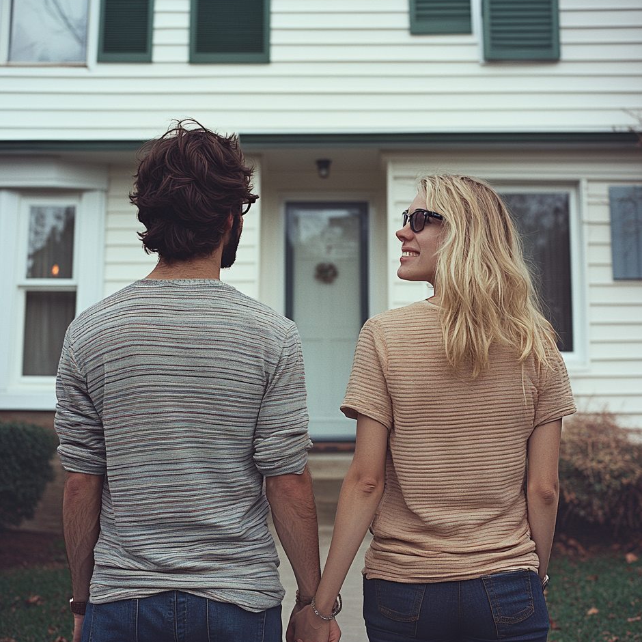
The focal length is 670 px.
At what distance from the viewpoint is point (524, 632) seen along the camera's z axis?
59.9 inches

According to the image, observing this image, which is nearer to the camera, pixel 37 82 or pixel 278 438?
pixel 278 438

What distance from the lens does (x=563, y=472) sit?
5.32 metres

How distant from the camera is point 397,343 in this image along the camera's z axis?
1.61 meters

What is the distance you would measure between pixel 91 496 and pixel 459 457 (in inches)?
34.1

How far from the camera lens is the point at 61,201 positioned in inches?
258

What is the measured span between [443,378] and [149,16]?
6.05 meters

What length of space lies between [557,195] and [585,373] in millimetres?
1735

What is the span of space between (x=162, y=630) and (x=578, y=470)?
465 centimetres

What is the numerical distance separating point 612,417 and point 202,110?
4.75m

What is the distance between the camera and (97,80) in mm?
6400

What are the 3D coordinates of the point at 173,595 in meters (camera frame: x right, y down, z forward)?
(-0.31, 0.58, 1.41)

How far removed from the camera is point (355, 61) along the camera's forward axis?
635 centimetres

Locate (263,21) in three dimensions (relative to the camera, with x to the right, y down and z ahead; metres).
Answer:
(-0.55, -2.87, 6.42)

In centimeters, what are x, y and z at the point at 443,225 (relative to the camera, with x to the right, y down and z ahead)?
(32, -25, 173)

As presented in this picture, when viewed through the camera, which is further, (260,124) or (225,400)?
(260,124)

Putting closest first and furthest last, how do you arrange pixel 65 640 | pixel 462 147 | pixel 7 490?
pixel 65 640
pixel 7 490
pixel 462 147

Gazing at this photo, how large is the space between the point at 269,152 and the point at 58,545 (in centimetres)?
407

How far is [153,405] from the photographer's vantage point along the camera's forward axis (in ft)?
4.72

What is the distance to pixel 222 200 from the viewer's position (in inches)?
61.5

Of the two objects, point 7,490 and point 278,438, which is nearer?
point 278,438

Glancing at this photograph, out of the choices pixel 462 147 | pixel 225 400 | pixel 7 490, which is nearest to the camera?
pixel 225 400

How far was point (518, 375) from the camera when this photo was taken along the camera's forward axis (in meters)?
1.62
